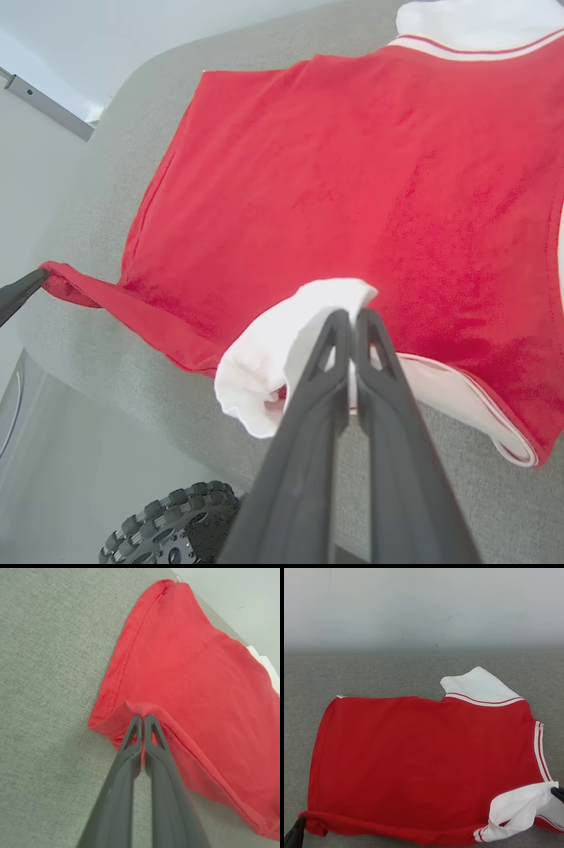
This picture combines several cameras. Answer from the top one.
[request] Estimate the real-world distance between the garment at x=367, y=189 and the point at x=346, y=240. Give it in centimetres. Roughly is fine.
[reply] About 4 cm.
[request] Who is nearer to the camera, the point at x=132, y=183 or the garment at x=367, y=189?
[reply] That's the garment at x=367, y=189.
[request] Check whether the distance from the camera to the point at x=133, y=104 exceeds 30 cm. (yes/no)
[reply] yes
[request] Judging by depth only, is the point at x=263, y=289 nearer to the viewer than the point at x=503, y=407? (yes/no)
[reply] no
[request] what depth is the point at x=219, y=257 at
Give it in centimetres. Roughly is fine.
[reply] The depth is 35 cm.
